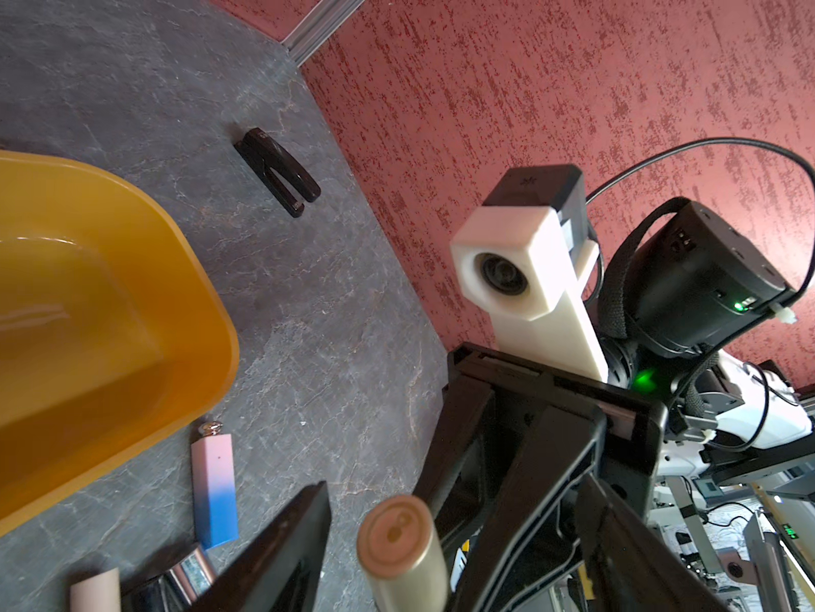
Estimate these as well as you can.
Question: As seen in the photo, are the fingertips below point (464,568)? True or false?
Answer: false

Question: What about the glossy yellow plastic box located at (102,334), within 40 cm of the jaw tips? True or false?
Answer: true

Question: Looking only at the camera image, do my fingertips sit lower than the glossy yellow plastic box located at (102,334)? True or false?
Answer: true

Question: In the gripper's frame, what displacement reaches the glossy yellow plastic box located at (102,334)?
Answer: left 24.4 cm, down 3.7 cm, forward 14.1 cm

